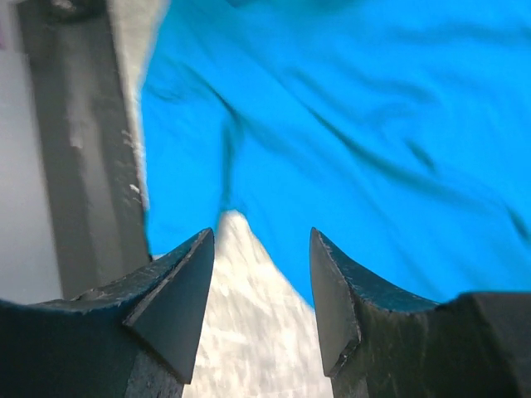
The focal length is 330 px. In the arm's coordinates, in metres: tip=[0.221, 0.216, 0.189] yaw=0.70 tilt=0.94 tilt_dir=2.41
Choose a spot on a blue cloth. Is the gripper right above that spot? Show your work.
Blue cloth: pixel (367, 122)
Going straight down, the gripper lands at: (302, 224)
Gap right in the image ≈ 0.063 m
Gap up in the image ≈ 0.096 m
Image right, in the arm's axes = (cos(yaw), sin(yaw)) = (cos(0.70), sin(0.70)) = (0.765, 0.644)
Image up, in the arm's axes = (-sin(yaw), cos(yaw)) = (-0.644, 0.765)
Move = gap right · image right + gap up · image up = 0.063 · (0.765, 0.644) + 0.096 · (-0.644, 0.765) = (-0.014, 0.114) m
Goal = tip + move = (0.221, 0.216) + (-0.014, 0.114) = (0.207, 0.330) m
Length of the move = √((-0.014)² + 0.114²) = 0.115 m
Lined up (within 0.02 m)? 0.115 ≥ 0.02, so no
